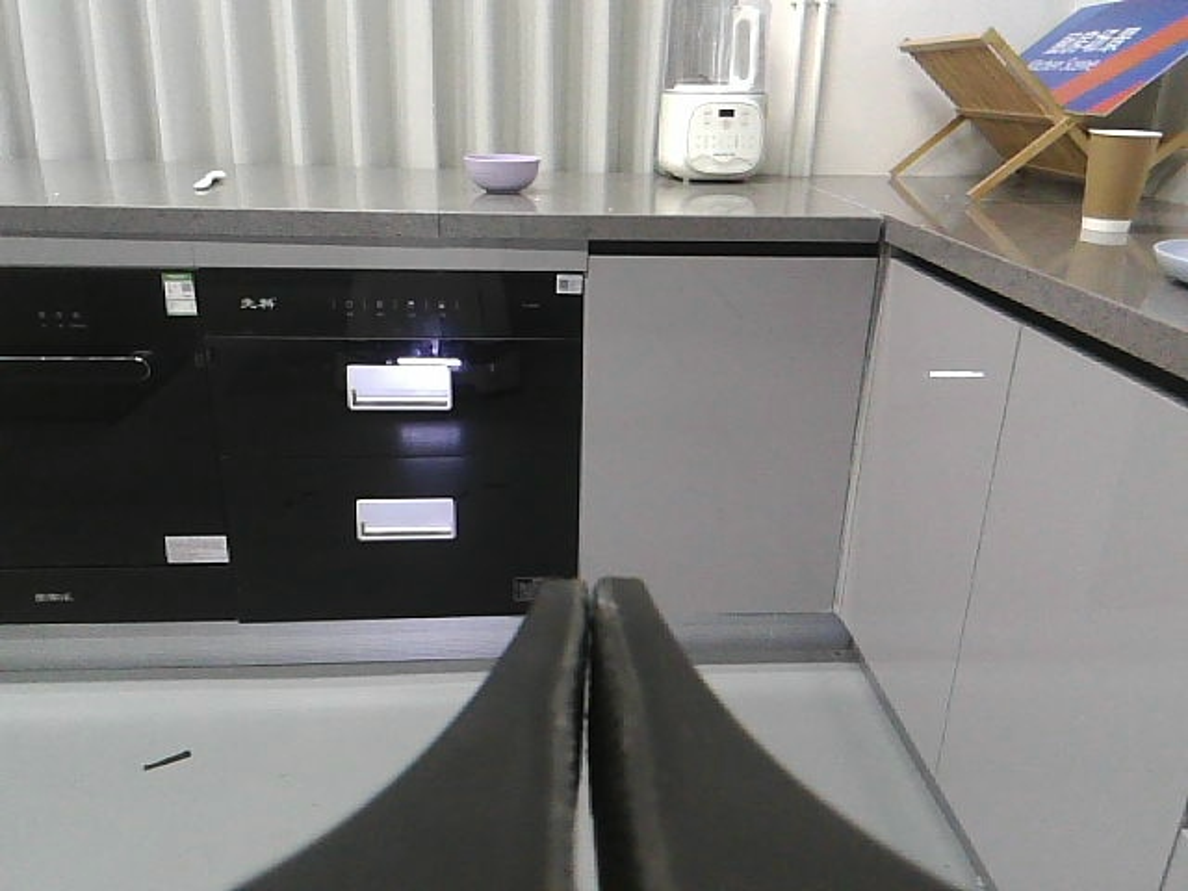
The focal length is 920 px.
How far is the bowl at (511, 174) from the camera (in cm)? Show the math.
True size ~ 11.0 cm
Opposite edges: (470, 174), (535, 174)
Size in the image = 535 - 470 = 65 px
Depth = focal length * true size / size in the image = 920 * 11.0 / 65 = 155.7 cm
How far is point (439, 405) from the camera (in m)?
1.497
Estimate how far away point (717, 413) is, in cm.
152.9
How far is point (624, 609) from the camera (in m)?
0.106
